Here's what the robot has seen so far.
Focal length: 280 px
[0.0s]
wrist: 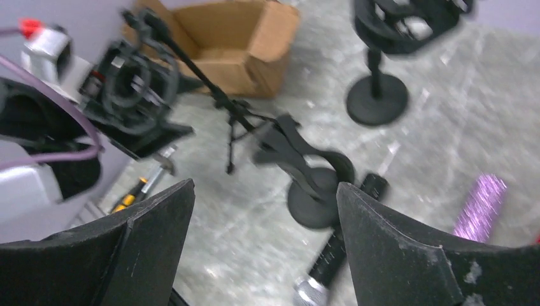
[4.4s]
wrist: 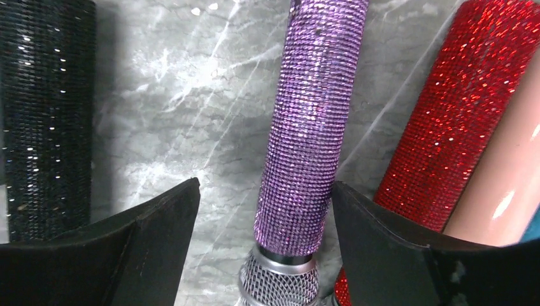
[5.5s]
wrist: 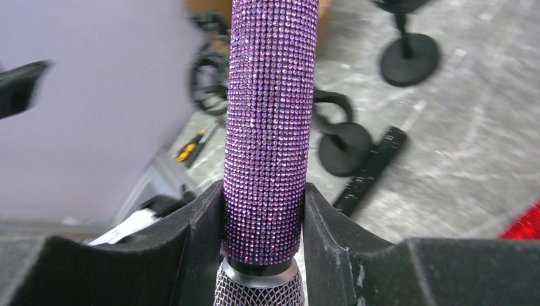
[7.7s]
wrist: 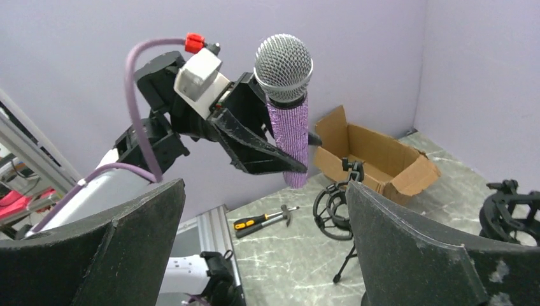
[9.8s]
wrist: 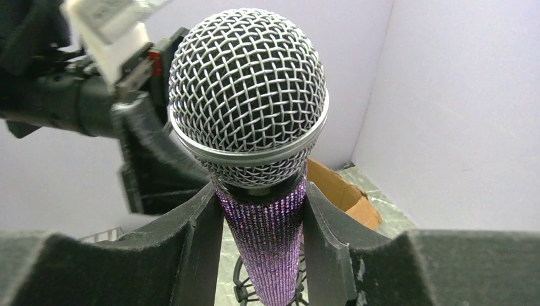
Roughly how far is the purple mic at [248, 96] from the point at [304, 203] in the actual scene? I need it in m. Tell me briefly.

About 0.065 metres.

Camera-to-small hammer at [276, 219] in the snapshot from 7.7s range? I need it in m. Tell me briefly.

Somewhere near 0.802 metres.

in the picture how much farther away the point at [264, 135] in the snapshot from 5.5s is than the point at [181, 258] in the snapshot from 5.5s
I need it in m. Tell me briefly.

Looks like 0.038 metres.

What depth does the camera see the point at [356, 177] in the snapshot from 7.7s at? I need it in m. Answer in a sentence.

It's about 0.456 metres away.

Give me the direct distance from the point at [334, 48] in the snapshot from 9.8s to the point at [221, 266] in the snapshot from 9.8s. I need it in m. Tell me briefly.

About 0.563 metres, straight-line.

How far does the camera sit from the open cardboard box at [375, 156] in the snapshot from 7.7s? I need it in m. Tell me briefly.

Maybe 0.831 metres.

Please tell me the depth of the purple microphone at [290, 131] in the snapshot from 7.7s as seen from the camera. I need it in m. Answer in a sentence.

It's about 0.282 metres away.

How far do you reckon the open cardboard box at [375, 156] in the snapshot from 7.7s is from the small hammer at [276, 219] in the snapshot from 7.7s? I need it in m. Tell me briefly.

~0.351 metres

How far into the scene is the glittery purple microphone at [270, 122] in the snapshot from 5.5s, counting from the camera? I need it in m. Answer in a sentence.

I'd estimate 0.115 metres.

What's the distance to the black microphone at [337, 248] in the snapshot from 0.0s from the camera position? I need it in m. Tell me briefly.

0.407 metres or so.

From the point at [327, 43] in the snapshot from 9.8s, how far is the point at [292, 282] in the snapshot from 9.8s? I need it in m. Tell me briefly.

0.571 metres or so.

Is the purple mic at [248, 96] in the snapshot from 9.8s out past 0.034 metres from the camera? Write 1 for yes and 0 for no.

1

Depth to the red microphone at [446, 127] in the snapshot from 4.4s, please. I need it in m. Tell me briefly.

Approximately 0.137 metres.

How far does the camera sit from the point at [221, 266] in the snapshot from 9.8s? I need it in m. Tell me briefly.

0.618 metres or so.

